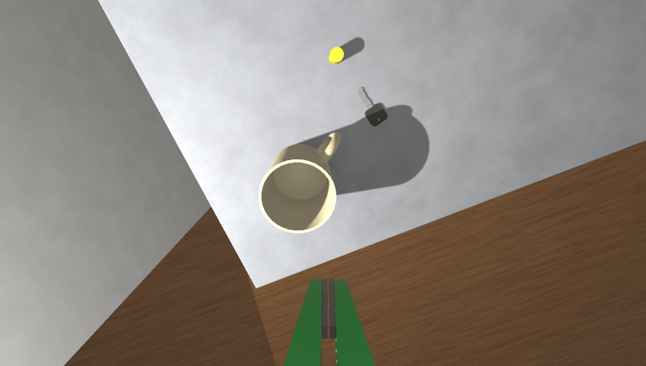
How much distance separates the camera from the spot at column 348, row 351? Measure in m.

0.069 m

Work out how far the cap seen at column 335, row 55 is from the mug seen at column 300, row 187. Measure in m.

0.175 m

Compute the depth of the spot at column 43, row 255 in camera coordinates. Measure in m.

0.524 m

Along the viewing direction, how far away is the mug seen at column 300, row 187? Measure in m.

0.410 m

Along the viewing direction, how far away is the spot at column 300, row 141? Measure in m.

0.397 m

